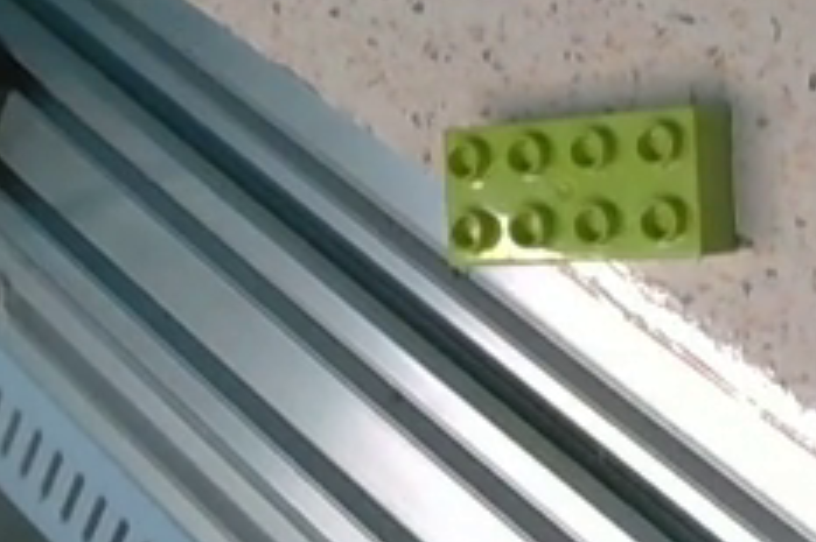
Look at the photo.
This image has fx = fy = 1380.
| the edge-on lime brick at pixel (597, 187) width | 3.0 cm |
| the edge-on lime brick at pixel (597, 187) length | 6.5 cm |
